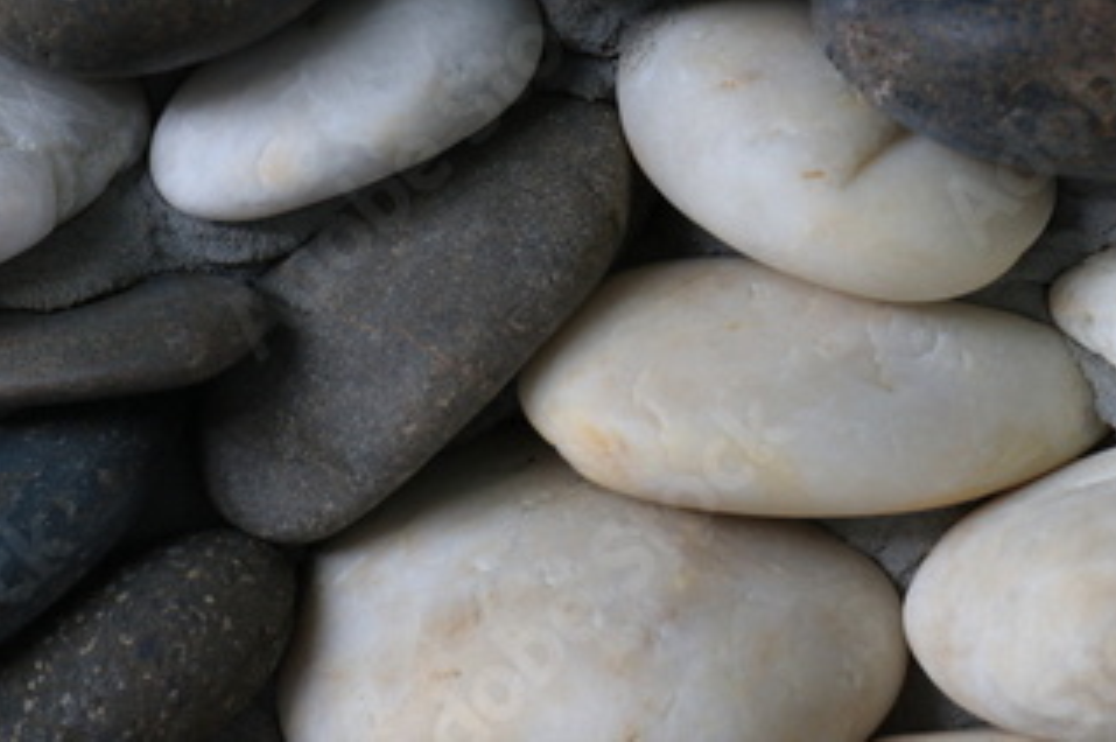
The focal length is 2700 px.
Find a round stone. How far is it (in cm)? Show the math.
Pixel: (813, 159)
Endpoints: (624, 54), (1005, 271)
Size in the image = √((1005 - 624)² + (271 - 54)²) = 438 px
Real size ≈ 5.7 cm
Distance = focal length · real size / size in the image = 2700 · 5.7 / 438 = 35.1 cm
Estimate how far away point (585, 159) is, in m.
0.37
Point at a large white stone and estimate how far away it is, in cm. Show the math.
Pixel: (802, 393)
Endpoints: (523, 379), (1096, 421)
Size in the image = √((1096 - 523)² + (421 - 379)²) = 575 px
Real size ≈ 7.6 cm
Distance = focal length · real size / size in the image = 2700 · 7.6 / 575 = 35.7 cm
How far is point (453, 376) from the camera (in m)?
0.36
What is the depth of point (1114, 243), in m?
0.35
